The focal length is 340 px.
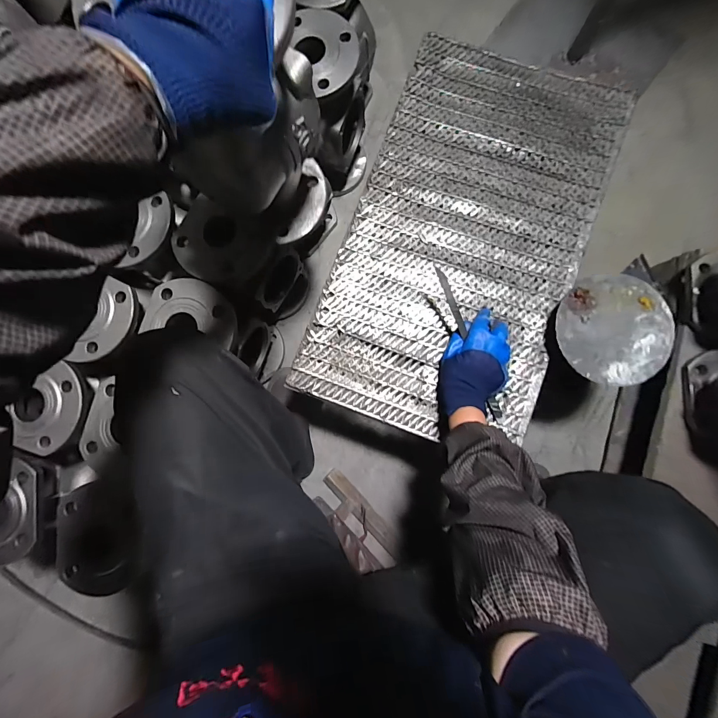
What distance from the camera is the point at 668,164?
78.5 cm

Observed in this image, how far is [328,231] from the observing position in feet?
2.613

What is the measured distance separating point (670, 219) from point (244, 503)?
1.045 meters

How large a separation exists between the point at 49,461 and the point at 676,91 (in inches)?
58.30

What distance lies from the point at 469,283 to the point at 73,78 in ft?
1.742

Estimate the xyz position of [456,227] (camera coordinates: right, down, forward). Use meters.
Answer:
(0.170, -0.230, 0.587)

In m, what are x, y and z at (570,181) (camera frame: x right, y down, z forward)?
(0.363, -0.305, 0.578)

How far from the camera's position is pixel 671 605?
11.01 inches

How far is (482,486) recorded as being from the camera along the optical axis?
0.361m

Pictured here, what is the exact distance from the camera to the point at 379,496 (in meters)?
0.731

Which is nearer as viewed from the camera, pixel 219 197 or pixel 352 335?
pixel 219 197

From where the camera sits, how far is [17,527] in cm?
49.5

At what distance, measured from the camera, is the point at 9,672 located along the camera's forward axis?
0.732 meters

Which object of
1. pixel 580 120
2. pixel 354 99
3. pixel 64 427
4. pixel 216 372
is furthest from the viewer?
pixel 354 99

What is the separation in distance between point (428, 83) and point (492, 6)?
479mm

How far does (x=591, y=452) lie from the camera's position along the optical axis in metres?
0.719

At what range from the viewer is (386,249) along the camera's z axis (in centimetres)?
58.9

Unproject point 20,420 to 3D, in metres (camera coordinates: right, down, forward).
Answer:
(-0.517, 0.093, 0.513)

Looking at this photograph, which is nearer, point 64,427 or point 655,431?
point 64,427

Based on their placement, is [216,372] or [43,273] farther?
[216,372]

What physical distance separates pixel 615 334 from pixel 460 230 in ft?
0.953

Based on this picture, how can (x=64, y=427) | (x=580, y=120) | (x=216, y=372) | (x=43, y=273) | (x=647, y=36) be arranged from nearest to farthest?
(x=43, y=273), (x=216, y=372), (x=64, y=427), (x=580, y=120), (x=647, y=36)

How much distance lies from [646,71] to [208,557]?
1214mm
